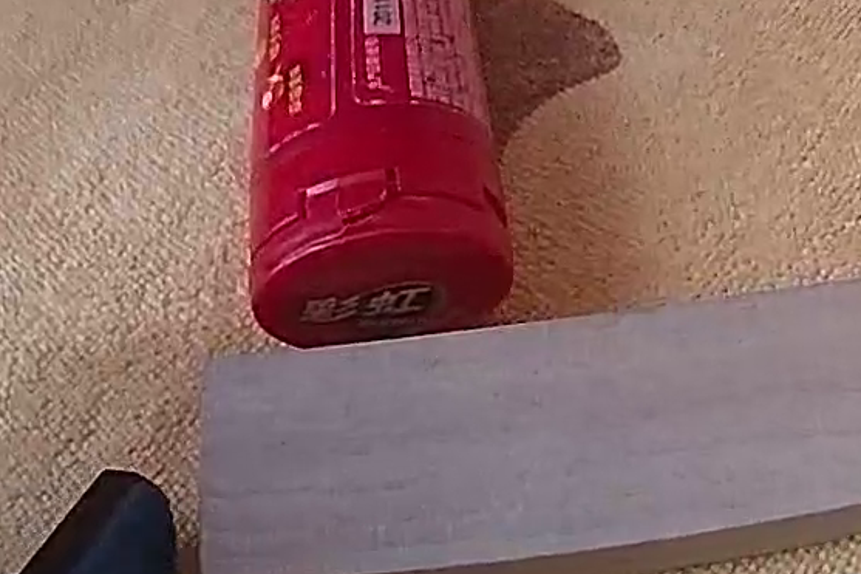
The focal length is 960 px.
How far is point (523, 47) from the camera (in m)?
0.164
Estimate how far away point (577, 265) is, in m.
0.137
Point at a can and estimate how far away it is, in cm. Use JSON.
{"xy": [377, 225], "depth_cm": 10.9}
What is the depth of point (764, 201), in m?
0.143
